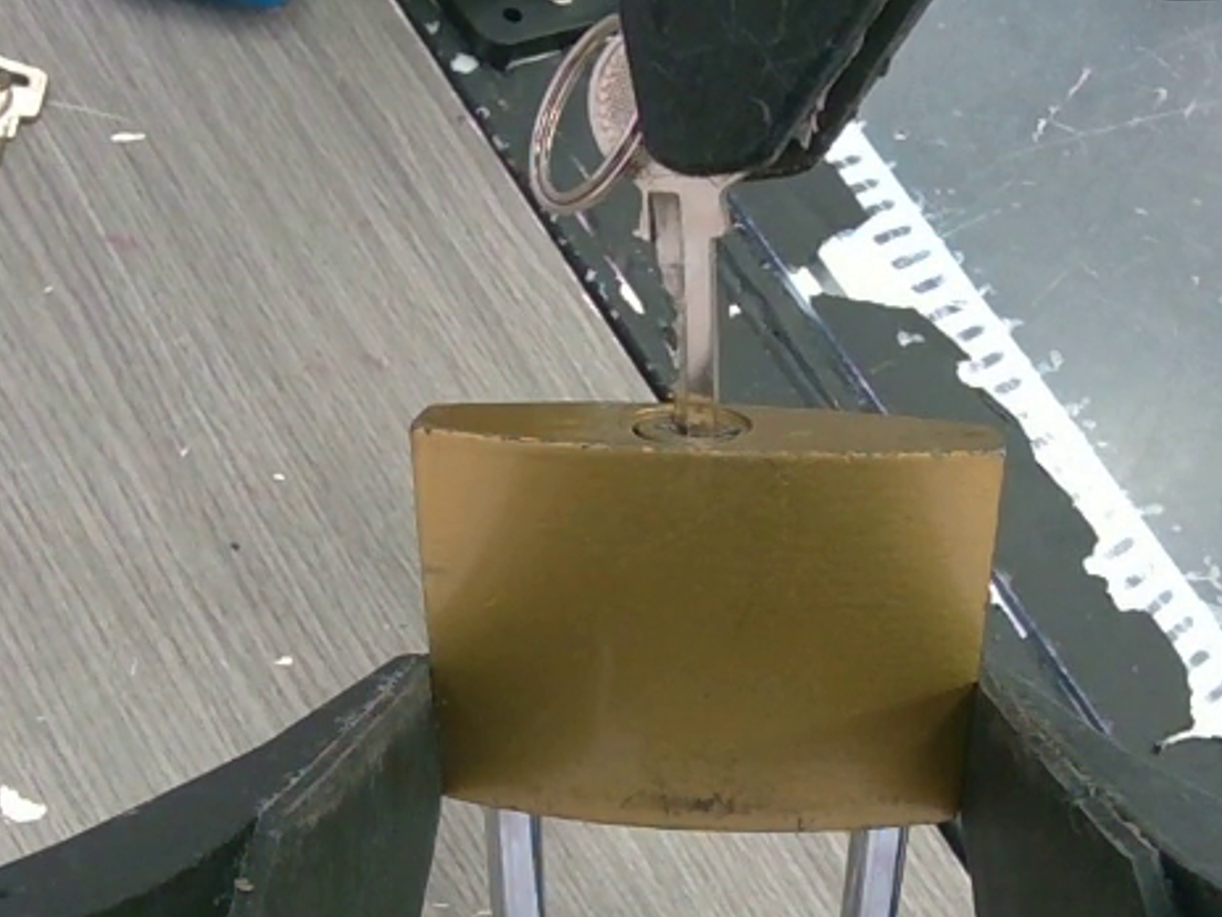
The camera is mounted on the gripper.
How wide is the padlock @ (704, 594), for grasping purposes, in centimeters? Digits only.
6.5

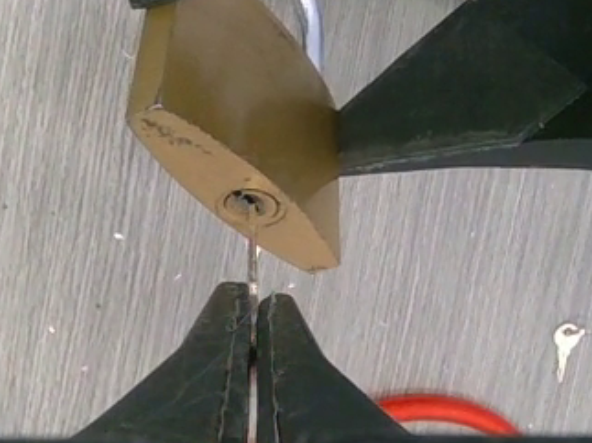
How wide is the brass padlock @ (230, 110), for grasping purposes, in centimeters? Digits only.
6.7

